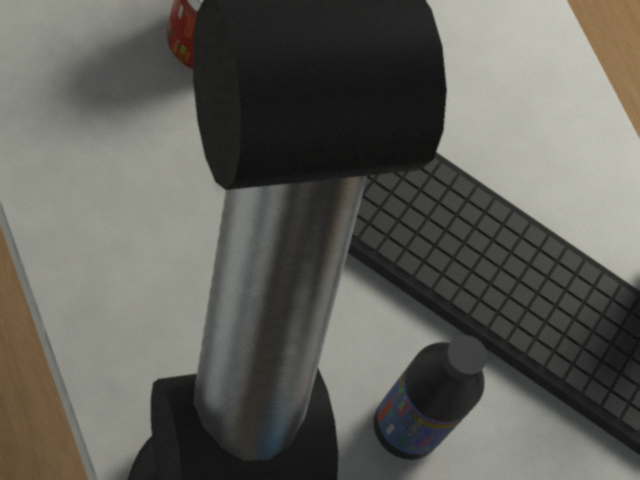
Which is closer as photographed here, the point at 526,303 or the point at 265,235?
the point at 265,235

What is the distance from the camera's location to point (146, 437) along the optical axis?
45.37 inches

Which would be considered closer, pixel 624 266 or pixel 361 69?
pixel 361 69

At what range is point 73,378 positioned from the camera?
1.160 meters

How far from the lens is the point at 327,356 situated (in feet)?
3.992

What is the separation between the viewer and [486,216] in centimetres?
129.0

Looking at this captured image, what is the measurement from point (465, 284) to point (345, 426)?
0.541 ft

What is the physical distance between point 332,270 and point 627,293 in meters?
0.529

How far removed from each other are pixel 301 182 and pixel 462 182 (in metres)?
0.561

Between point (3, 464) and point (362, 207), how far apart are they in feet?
2.811

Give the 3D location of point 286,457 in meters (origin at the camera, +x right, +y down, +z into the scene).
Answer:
(-0.022, 0.141, 0.959)

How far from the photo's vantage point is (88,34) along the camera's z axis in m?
1.301

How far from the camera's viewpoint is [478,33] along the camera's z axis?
4.582ft

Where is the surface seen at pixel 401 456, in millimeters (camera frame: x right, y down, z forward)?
(66, 174, 1188)

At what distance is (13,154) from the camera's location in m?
1.233

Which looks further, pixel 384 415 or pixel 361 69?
pixel 384 415

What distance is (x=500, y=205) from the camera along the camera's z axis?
4.258 ft
